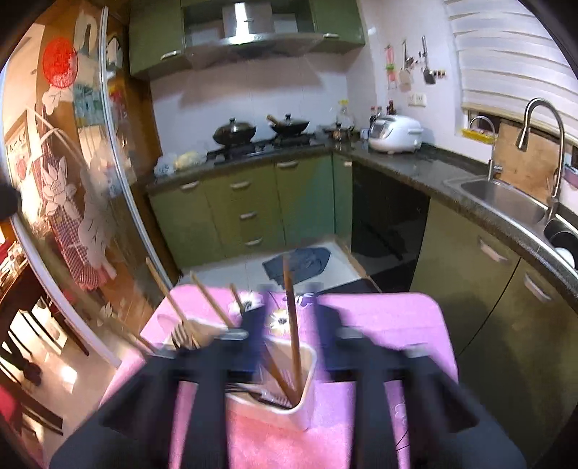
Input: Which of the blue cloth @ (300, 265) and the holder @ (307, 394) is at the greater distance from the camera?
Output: blue cloth
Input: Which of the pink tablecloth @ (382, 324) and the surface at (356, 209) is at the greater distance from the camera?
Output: surface at (356, 209)
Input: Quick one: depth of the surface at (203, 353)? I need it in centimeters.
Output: 6.8
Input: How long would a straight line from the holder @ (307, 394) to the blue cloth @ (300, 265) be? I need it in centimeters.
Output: 148.8
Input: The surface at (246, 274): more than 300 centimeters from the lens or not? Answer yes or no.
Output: No
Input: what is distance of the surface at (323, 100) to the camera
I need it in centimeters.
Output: 169.3
